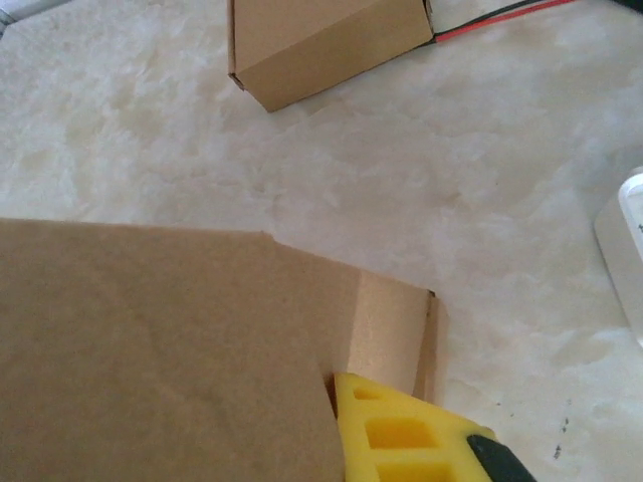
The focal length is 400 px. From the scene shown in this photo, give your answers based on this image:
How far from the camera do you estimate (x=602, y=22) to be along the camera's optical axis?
25.7 centimetres

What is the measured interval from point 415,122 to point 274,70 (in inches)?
4.58

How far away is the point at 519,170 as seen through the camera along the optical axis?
250 millimetres

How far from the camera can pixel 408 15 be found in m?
0.274

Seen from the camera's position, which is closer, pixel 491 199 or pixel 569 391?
pixel 569 391

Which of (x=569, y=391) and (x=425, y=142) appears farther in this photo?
(x=425, y=142)

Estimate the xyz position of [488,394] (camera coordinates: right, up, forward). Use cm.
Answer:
(9.3, -8.3, 21.9)

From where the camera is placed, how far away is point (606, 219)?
20.4cm

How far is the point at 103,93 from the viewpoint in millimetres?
471

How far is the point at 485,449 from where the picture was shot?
0.060m

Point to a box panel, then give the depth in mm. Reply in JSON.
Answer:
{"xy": [162, 352], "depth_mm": 53}

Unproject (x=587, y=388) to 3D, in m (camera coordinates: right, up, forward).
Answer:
(0.137, -0.074, 0.202)

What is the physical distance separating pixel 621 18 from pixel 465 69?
0.096m

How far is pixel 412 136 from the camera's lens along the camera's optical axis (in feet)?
0.943

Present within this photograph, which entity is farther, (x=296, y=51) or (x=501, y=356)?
(x=296, y=51)

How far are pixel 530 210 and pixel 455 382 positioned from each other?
0.113m

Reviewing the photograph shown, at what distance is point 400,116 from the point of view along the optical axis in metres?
0.296

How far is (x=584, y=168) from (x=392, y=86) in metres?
0.148
